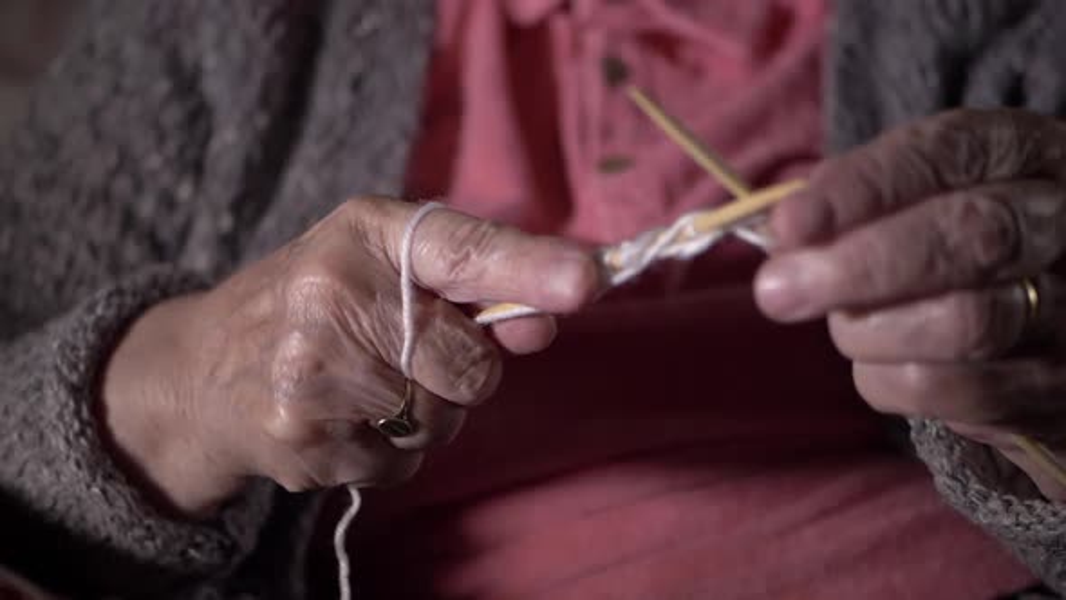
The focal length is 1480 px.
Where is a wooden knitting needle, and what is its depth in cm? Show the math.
Location: (700, 225)
Edges: (476, 318), (801, 181)
Apparent span = sqrt((801 - 476)**2 + (318 - 181)**2) = 353 px
Physical span ~ 10.5 cm
Distance = focal length * physical span / apparent span = 1480 * 10.5 / 353 = 44.0 cm
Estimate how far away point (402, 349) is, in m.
0.50
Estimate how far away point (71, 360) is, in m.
0.59
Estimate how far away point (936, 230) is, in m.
0.43
